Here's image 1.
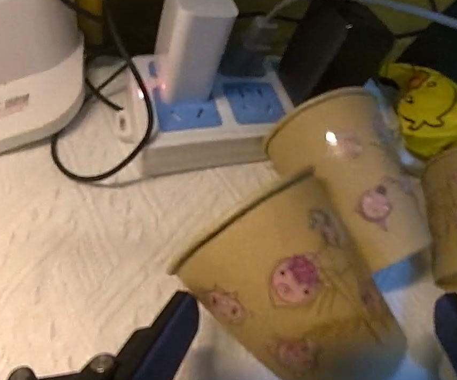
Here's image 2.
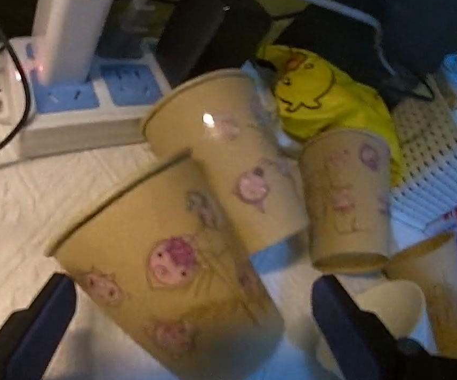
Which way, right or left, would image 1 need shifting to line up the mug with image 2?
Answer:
Left
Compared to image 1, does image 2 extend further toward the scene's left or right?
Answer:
Right
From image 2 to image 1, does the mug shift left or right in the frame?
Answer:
Right
